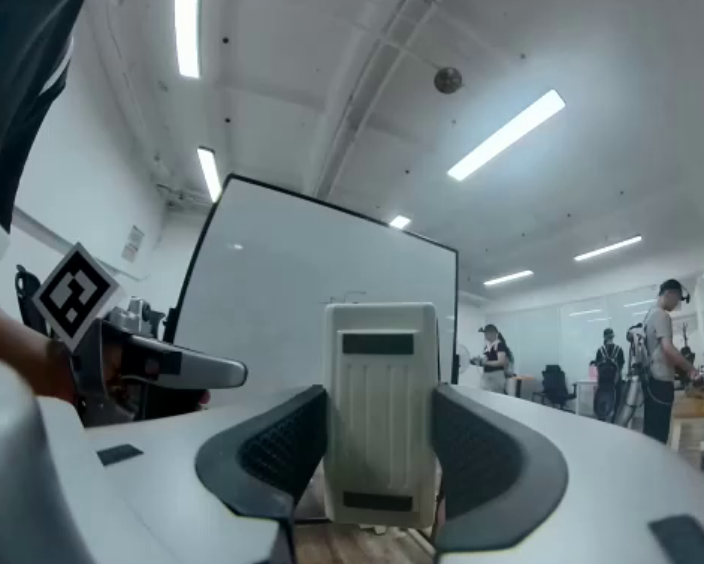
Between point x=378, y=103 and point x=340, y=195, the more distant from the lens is point x=340, y=195.
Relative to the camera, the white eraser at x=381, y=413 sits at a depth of 0.09 m.
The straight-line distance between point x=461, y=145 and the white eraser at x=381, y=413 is 3.38 m.
